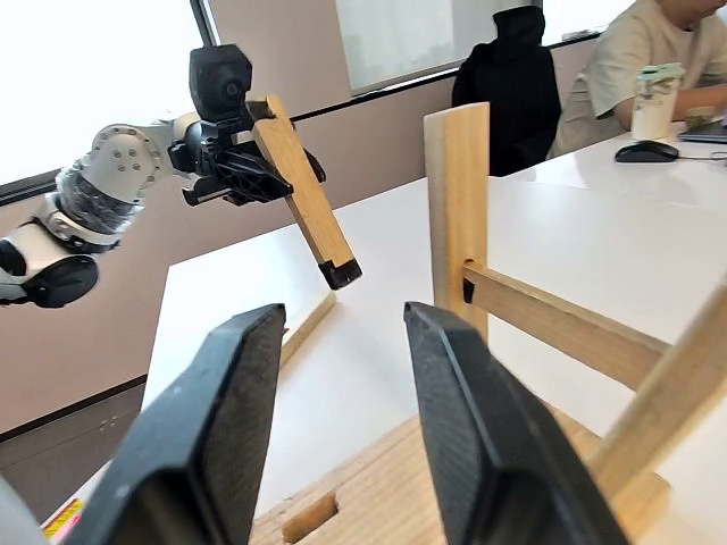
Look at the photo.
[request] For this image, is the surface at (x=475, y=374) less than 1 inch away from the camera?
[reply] no
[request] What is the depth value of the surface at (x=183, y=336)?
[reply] 19.5 inches
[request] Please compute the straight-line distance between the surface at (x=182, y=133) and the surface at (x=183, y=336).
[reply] 11.7 inches
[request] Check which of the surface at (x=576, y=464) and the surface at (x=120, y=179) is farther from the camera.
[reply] the surface at (x=120, y=179)
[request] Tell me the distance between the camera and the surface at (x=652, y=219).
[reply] 19.0 inches
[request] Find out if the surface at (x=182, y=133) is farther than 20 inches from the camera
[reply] no
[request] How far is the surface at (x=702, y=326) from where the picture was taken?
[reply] 4.3 inches
